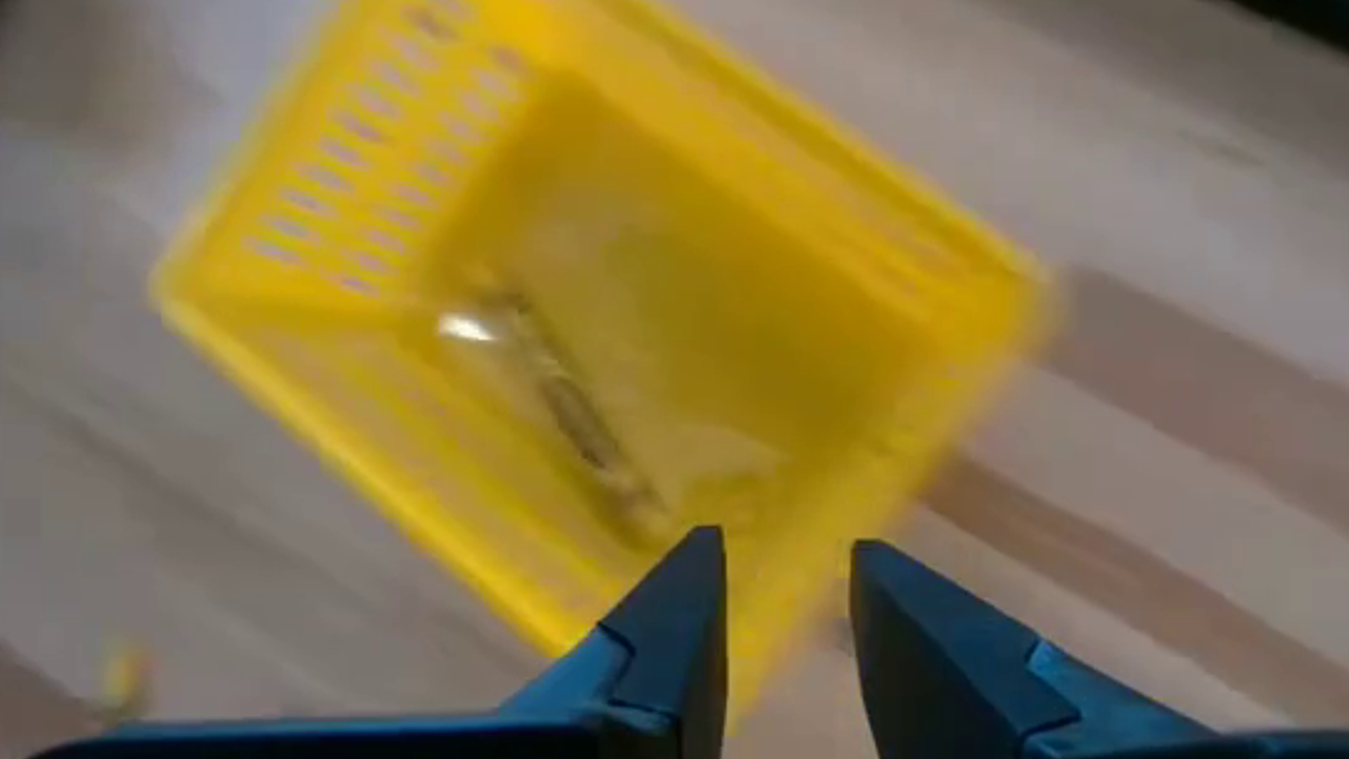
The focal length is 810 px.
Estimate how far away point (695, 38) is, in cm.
15.3
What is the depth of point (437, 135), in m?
0.203
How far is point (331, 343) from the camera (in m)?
0.199
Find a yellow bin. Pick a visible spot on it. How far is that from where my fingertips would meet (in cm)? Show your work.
Where the fingertips would meet: pixel (807, 567), depth ≈ 10.9 cm
Yellow bin: pixel (593, 331), depth ≈ 21.2 cm
Ahead = object depth − fingertip depth = 21.2 − 10.9 = 10.3 cm
Right of the fingertips ≈ -4.6 cm
Down from the fingertips ≈ -4.4 cm
Distance = √(ahead² + right² + down²) = √(10.3² + (-4.6)² + (-4.4)²) = 12.1 cm
